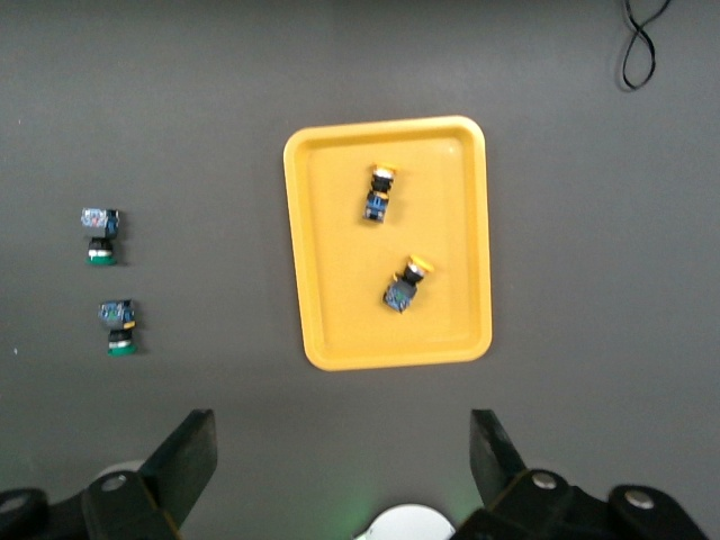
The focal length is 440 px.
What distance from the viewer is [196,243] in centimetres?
62.7

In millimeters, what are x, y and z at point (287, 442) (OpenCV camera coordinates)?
(-118, 267, 676)

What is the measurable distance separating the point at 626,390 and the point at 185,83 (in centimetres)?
77.5

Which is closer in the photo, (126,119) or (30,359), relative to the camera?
(126,119)

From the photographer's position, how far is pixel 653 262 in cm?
61.6

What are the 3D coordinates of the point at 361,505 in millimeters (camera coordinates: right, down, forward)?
(-2, 374, 691)

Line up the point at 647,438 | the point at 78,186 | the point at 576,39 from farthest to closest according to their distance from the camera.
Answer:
the point at 647,438 → the point at 78,186 → the point at 576,39

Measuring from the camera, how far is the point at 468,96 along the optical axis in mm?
585

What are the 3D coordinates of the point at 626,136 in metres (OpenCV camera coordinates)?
(0.358, -0.184, 0.588)

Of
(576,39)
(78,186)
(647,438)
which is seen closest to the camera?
(576,39)

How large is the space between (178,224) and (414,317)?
366mm

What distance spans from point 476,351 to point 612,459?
11.46 inches

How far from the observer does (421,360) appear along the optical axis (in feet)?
2.023

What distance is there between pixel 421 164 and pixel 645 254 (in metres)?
0.344

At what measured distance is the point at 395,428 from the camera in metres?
0.667

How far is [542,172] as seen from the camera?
599mm

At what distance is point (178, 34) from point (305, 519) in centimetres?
74.5

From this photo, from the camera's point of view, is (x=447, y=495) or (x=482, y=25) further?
(x=447, y=495)

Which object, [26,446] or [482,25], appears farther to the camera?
[26,446]

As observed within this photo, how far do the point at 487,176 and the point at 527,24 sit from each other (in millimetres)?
201

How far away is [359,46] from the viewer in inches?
22.73

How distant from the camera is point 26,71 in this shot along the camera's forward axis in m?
0.593

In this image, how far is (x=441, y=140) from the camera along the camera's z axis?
59.4 centimetres
